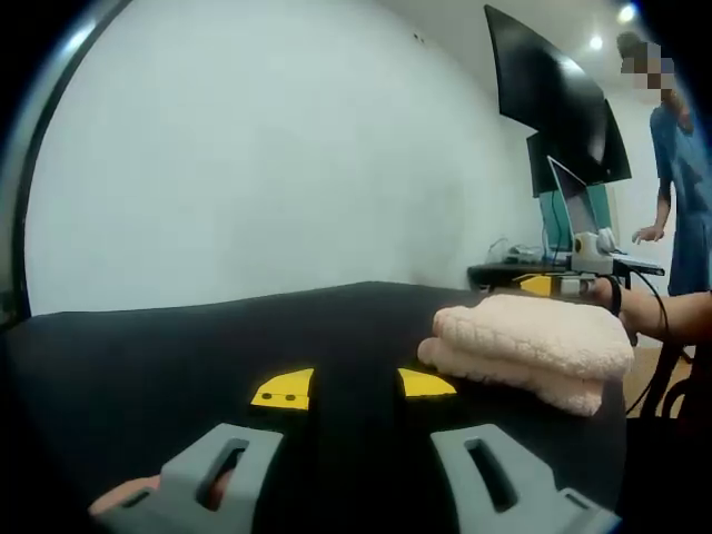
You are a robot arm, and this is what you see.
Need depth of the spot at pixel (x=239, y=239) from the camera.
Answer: I'd say 544 mm.
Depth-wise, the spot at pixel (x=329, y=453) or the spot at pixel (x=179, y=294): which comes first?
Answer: Pretty sure it's the spot at pixel (x=329, y=453).
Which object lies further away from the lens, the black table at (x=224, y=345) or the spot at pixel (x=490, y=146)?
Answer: The spot at pixel (x=490, y=146), it's more distant.
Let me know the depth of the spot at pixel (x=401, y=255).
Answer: It's about 917 mm away.
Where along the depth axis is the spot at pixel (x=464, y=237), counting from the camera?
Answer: The spot at pixel (x=464, y=237) sits about 1213 mm away.
